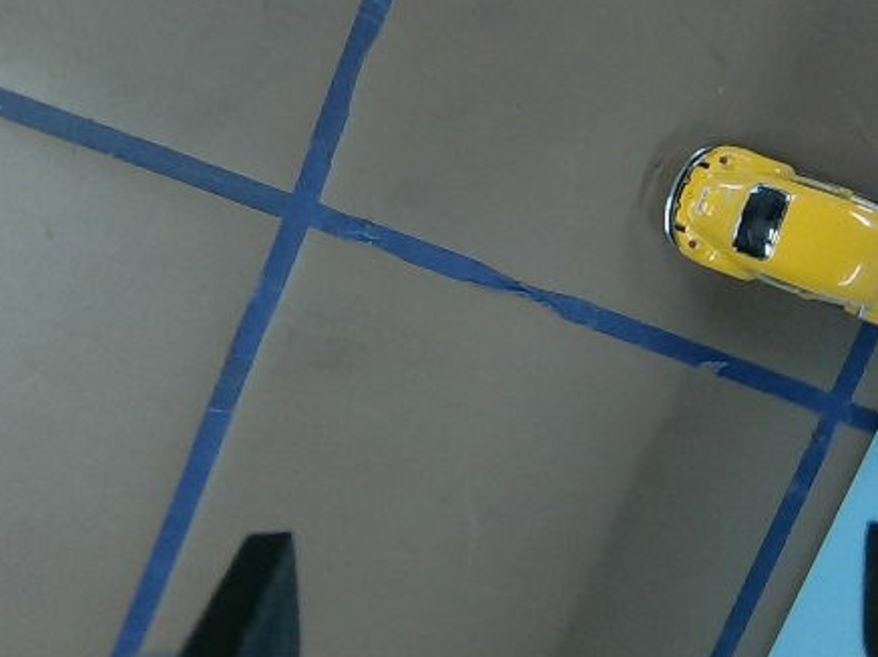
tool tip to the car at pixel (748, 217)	8 inches
